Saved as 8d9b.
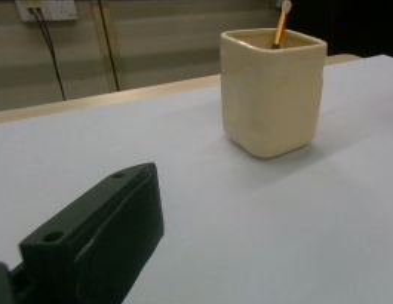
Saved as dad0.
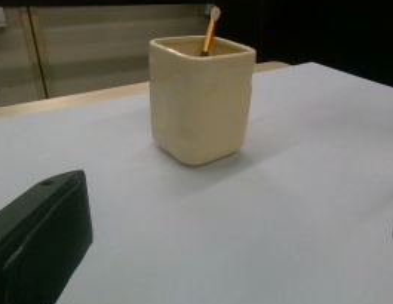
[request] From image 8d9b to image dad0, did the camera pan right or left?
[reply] right
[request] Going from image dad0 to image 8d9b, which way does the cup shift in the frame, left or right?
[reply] right
